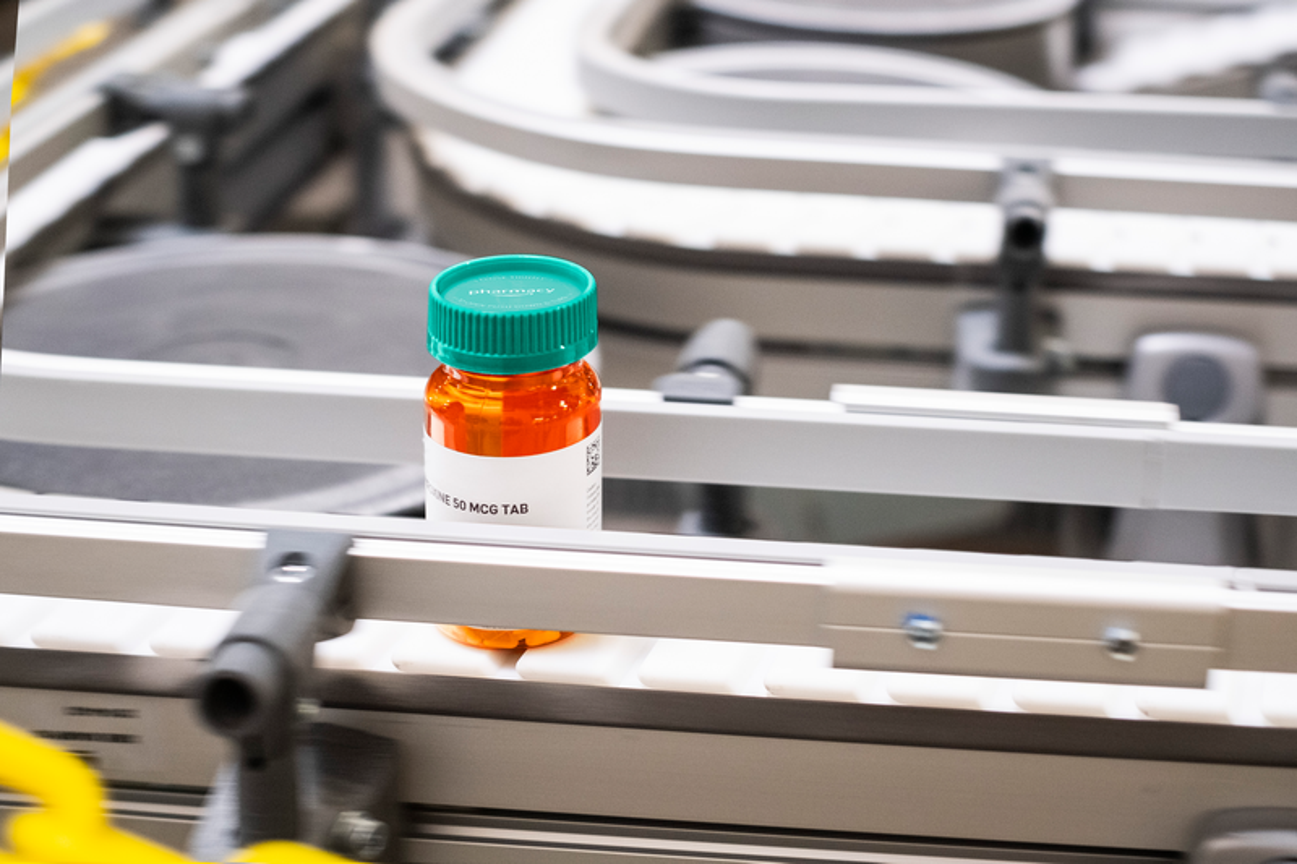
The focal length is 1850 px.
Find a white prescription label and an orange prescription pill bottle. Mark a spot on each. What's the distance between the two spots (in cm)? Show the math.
White prescription label: at (517, 485), depth ≈ 45.7 cm
Orange prescription pill bottle: at (514, 404), depth ≈ 44.8 cm
Offset in the image plane ≈ 2.0 cm
Depth offset = 45.7 − 44.8 = 0.9 cm
Total distance = √(offset in the image plane² + depth offset²) = √(2.0² + 0.9²) = 2.2 cm
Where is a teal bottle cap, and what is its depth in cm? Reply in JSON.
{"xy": [513, 315], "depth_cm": 43.4}
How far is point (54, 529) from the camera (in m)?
0.46
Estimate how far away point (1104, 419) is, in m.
0.52
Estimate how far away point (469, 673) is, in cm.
46.4
